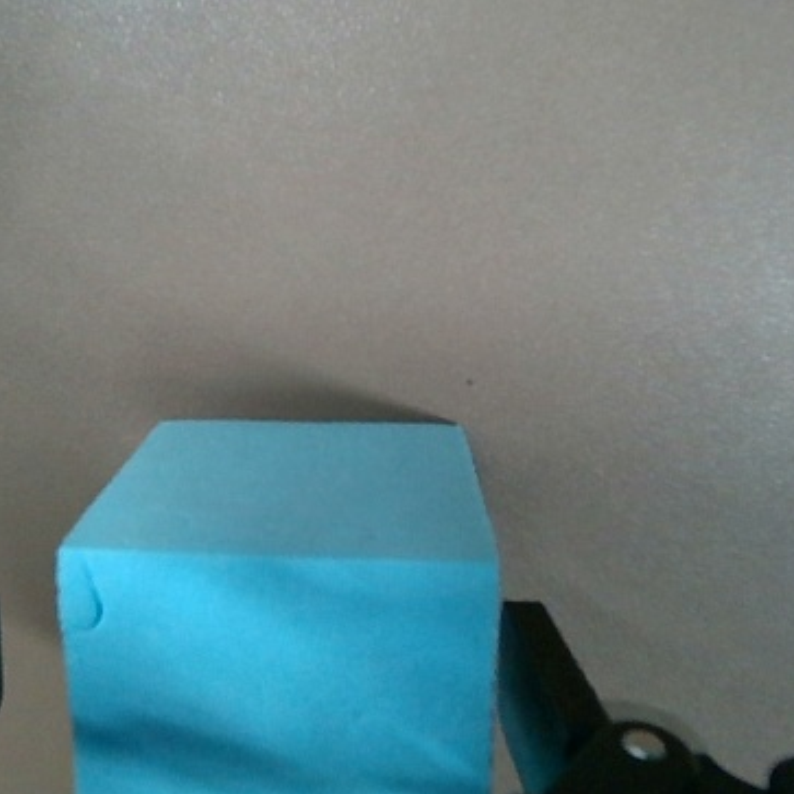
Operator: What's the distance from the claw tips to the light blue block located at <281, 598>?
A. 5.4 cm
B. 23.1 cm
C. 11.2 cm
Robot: A
